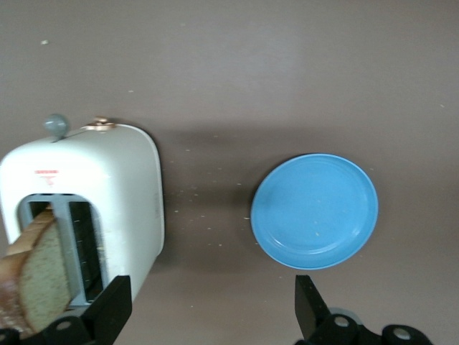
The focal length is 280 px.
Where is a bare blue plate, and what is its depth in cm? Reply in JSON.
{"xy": [315, 213], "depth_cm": 45.3}
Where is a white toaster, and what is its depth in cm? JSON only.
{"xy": [107, 187], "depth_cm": 28.1}
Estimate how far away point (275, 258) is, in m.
0.454
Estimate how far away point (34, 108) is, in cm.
41.6
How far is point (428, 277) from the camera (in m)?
0.494
